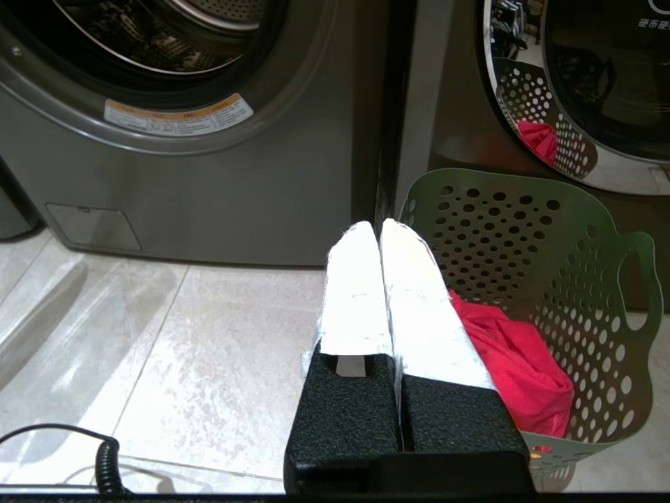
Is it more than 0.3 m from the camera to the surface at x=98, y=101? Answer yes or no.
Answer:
Yes.
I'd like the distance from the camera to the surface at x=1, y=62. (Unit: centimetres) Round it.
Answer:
66 cm.
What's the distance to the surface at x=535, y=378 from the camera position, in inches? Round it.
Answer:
22 in.
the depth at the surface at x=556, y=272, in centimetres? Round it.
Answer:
71 cm.
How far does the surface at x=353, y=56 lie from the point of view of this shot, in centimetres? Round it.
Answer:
59 cm.
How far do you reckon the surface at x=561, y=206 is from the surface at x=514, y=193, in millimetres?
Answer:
71 mm.
